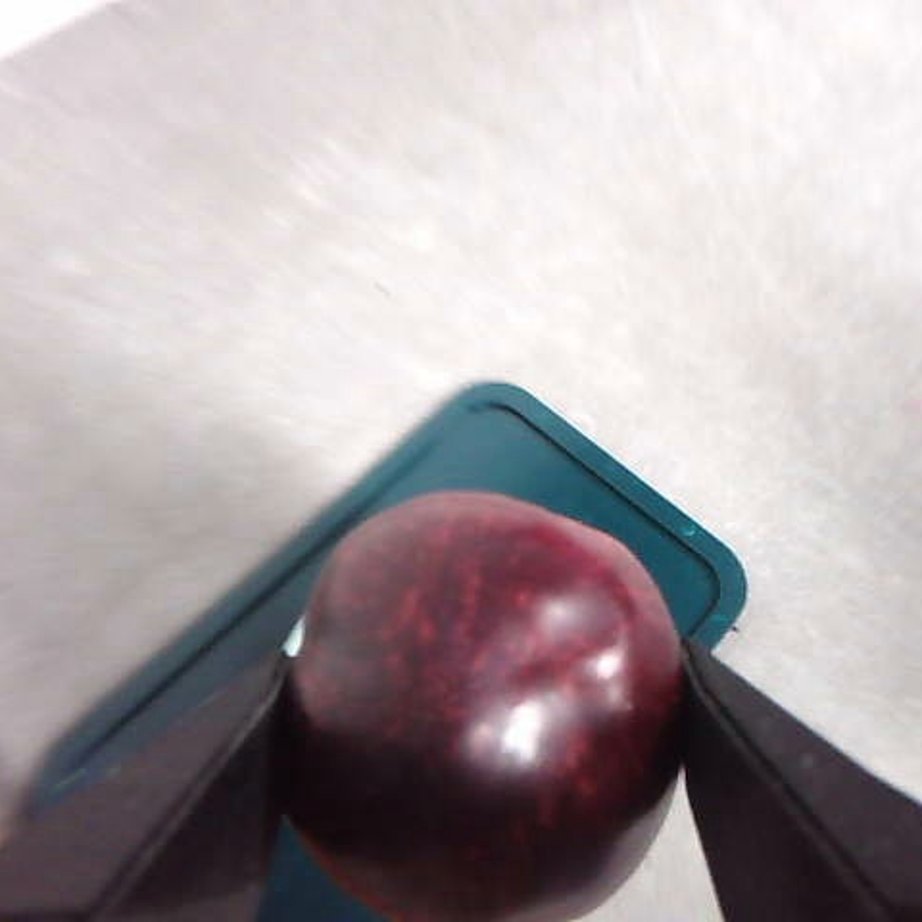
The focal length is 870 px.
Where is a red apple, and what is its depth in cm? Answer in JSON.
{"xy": [485, 686], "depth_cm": 9.6}
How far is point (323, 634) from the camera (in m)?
0.11
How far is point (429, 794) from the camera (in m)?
0.09
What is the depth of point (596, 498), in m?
0.40
